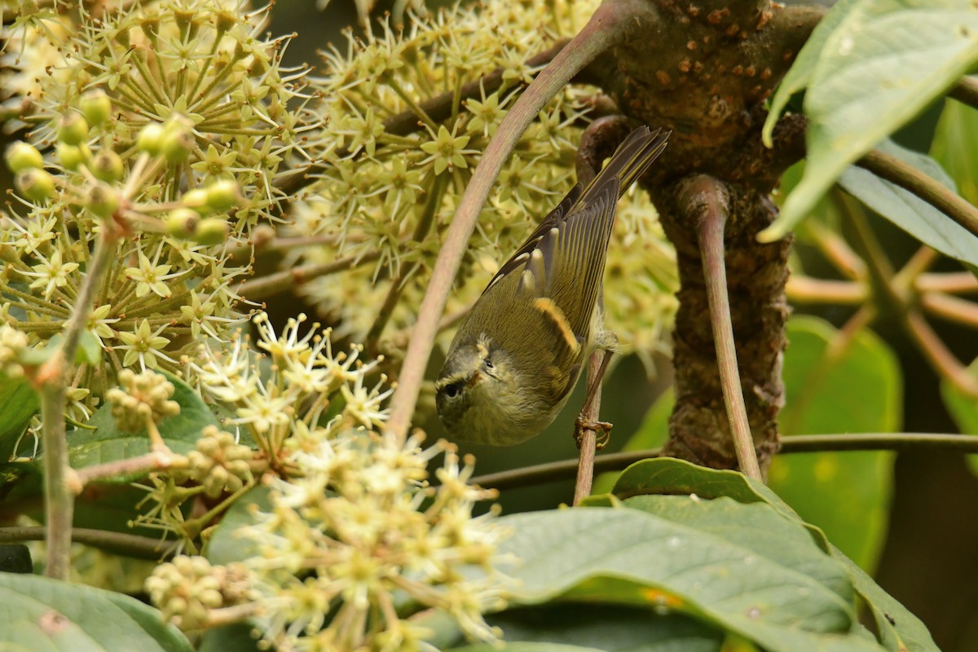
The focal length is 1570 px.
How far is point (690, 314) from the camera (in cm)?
34.0
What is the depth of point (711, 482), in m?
0.266
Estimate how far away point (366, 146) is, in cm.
33.0
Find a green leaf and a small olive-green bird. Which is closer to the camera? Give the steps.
Green leaf: pixel (838, 407), depth ≈ 46.7 cm
Small olive-green bird: pixel (541, 312), depth ≈ 38.0 cm
Depths: 38.0 < 46.7
Answer: small olive-green bird
